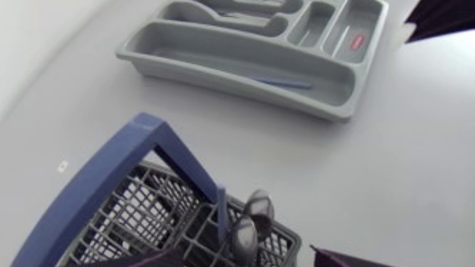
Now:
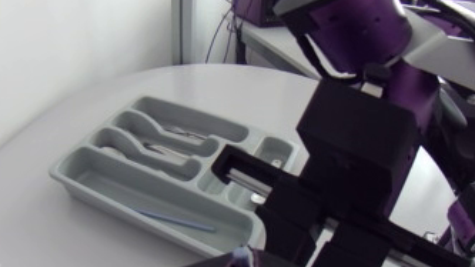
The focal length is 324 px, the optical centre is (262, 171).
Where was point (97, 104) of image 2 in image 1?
out of view
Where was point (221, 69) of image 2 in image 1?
out of view
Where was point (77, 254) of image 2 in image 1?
hidden
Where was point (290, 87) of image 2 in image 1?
out of view
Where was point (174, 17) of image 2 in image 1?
out of view
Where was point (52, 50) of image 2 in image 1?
out of view
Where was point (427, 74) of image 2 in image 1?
out of view
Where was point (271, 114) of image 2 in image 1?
out of view
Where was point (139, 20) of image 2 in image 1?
out of view
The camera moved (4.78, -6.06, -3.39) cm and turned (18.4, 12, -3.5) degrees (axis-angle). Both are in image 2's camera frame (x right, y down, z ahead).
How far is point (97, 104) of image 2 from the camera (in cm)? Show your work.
Same point in image 1: out of view, so can't triangulate
Depth by eye ≈ 72.4 cm
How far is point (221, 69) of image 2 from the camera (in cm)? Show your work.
Same point in image 1: out of view, so can't triangulate
Depth by eye ≈ 91.7 cm
